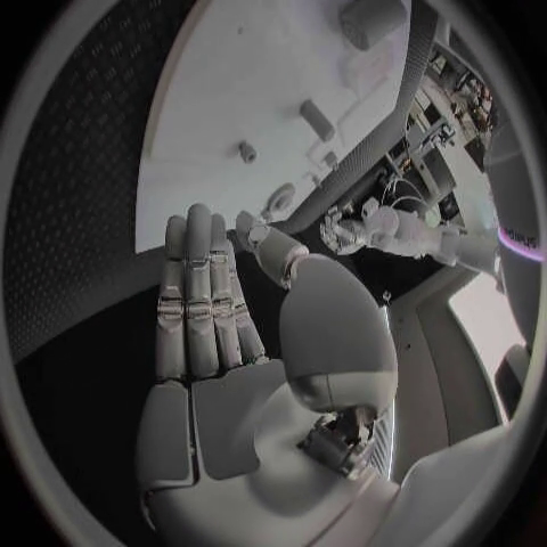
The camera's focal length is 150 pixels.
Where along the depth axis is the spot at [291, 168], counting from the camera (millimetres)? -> 226 mm
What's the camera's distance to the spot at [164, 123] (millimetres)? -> 67 mm
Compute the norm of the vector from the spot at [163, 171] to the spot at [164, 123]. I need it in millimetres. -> 36 mm
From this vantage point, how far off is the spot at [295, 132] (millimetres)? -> 155 mm
